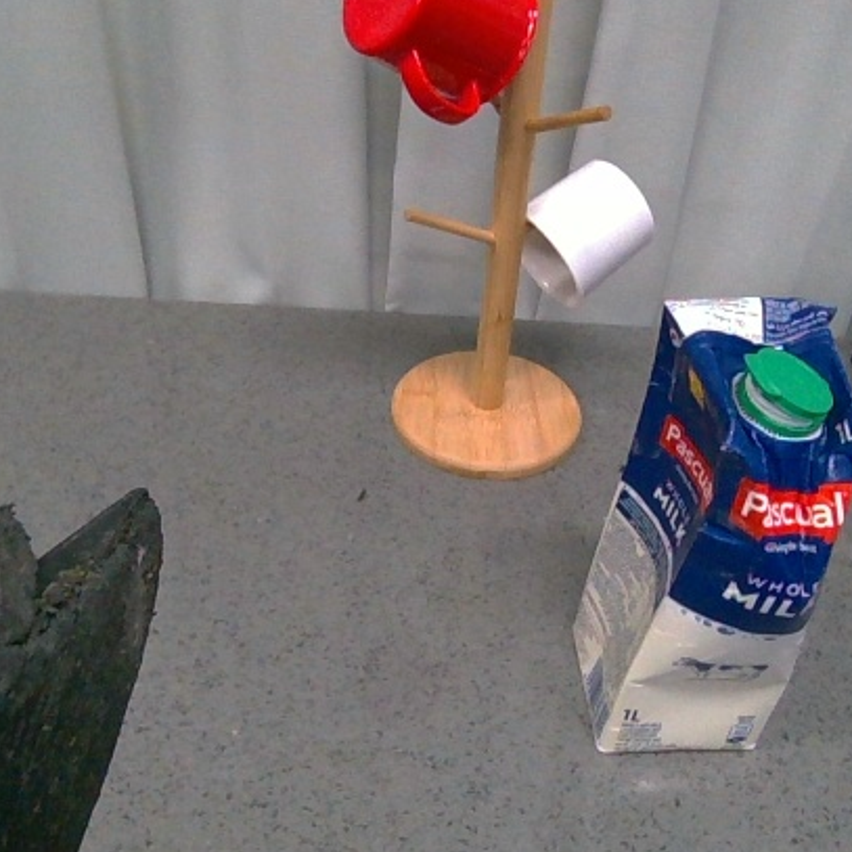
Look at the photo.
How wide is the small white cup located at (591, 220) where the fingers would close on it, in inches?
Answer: Approximately 3.4 in.
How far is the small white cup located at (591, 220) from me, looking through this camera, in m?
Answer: That's 0.498 m.
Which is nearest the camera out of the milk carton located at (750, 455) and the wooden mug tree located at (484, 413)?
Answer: The milk carton is the nearer one.
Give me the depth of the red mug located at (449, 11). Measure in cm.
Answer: The depth is 37.9 cm.
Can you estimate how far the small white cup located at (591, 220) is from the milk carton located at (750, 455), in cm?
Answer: roughly 25.3 cm
